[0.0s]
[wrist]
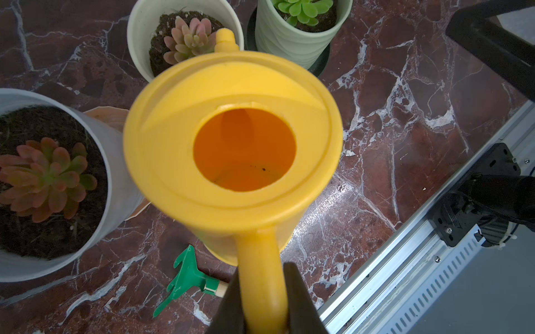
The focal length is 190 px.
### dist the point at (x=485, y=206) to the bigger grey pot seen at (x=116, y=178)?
About 506 mm.

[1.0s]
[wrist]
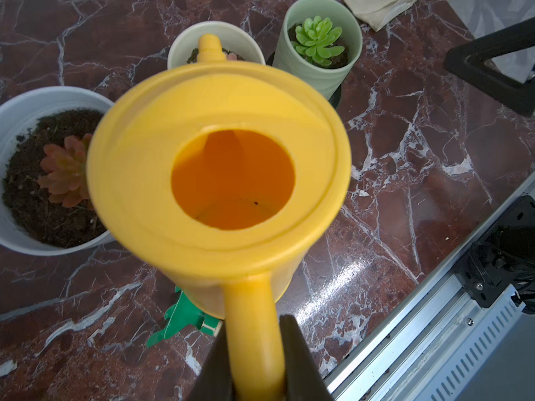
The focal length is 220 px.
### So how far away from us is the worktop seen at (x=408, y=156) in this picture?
About 384 mm.

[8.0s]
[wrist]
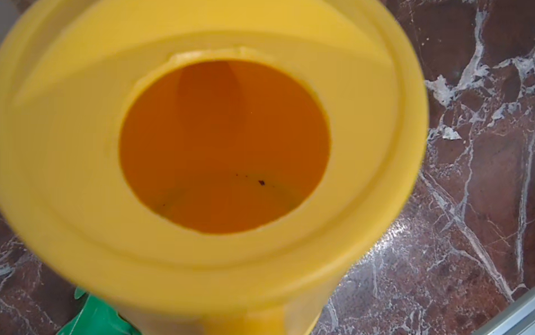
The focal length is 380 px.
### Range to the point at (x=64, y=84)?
About 72 mm.

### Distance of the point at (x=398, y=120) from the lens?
About 73 mm.

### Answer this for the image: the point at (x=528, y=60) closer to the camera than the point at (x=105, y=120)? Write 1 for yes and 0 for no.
0

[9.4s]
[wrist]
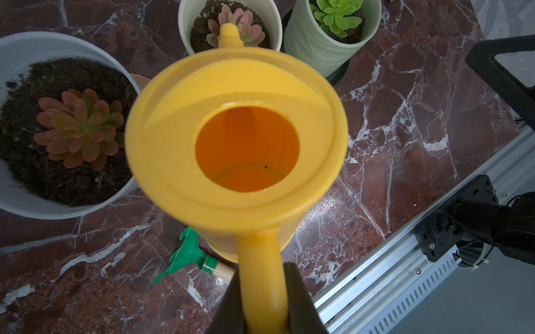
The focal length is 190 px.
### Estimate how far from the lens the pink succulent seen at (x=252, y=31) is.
About 205 mm.

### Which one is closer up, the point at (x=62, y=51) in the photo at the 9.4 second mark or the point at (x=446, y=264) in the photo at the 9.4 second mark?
The point at (x=62, y=51) in the photo at the 9.4 second mark.

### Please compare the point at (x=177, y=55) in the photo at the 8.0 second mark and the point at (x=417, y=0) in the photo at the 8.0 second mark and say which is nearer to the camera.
The point at (x=177, y=55) in the photo at the 8.0 second mark.

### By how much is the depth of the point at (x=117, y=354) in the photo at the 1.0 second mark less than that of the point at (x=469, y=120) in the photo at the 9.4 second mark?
129 mm.

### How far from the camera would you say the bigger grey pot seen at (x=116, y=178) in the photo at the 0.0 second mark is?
About 149 mm.

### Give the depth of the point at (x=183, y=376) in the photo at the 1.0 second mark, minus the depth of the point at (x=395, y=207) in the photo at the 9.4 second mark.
-79 mm.

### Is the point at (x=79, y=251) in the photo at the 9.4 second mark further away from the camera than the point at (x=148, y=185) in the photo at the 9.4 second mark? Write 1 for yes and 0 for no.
1

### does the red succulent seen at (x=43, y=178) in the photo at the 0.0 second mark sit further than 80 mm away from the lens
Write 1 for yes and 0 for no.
1

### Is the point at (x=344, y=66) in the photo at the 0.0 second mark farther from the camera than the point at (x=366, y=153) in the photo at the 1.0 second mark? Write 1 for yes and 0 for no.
0

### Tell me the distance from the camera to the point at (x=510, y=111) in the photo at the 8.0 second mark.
About 324 mm.

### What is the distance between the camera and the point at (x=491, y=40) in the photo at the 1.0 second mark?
About 186 mm.

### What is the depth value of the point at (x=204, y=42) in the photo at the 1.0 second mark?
About 90 mm.

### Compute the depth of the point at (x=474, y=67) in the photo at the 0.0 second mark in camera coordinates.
About 349 mm.

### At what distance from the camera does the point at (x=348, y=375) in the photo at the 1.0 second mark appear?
About 303 mm.

